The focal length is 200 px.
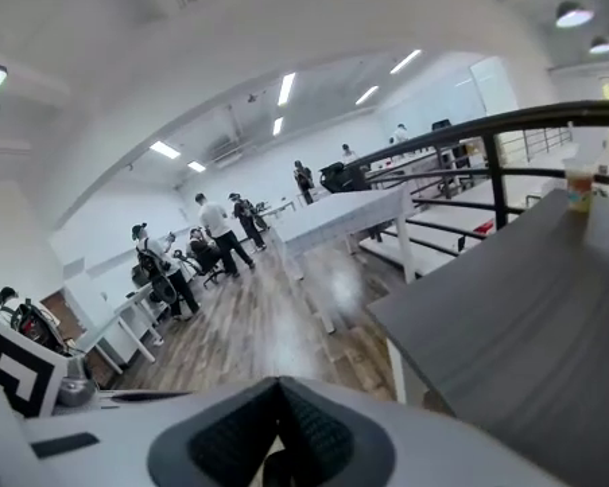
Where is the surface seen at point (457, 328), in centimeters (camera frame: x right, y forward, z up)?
(21.2, 23.2, -10.8)

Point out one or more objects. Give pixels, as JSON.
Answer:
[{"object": "black railing", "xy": [496, 178]}]

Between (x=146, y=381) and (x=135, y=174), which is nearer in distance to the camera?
(x=146, y=381)

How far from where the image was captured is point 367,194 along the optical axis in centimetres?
146.3

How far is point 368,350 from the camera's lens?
109.7 cm

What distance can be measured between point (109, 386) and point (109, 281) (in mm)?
1568

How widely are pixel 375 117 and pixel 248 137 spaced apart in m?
3.599

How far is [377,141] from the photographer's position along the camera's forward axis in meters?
5.561

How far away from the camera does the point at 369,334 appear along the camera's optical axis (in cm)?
121.1

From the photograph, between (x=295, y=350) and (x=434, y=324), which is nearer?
(x=434, y=324)

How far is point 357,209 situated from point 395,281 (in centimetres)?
80.4

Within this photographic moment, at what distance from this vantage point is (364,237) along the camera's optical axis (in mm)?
2678

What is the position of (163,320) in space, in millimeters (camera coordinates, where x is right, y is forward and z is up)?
(-2451, 2874, -1304)

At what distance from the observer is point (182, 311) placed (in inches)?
109.06

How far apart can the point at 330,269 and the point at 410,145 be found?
4.859 feet

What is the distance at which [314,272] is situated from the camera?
94.27 inches

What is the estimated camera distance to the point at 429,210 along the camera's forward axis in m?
2.547

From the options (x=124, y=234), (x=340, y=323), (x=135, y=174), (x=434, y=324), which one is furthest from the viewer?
(x=135, y=174)
